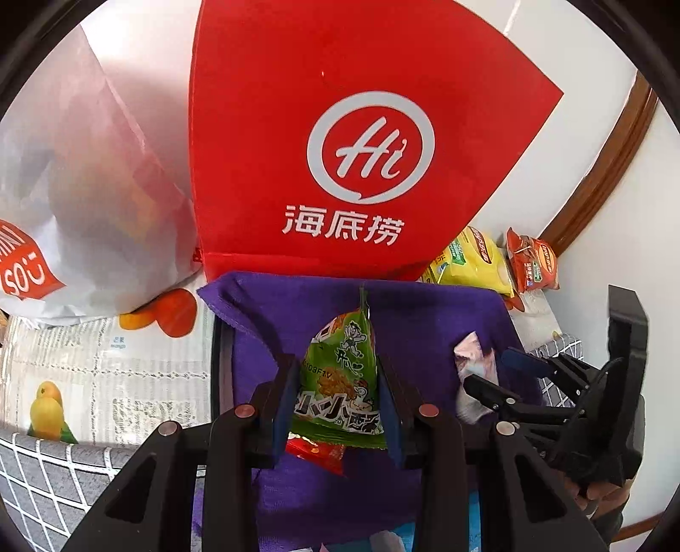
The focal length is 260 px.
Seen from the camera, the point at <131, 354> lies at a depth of 170 millimetres.
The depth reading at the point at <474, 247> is 322 millimetres.
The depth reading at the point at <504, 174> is 159 millimetres.
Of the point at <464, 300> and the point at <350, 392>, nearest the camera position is the point at <350, 392>.
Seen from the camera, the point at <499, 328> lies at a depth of 285 millimetres.
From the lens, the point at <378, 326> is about 252 millimetres away.
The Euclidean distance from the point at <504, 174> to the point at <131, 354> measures 342 millimetres.
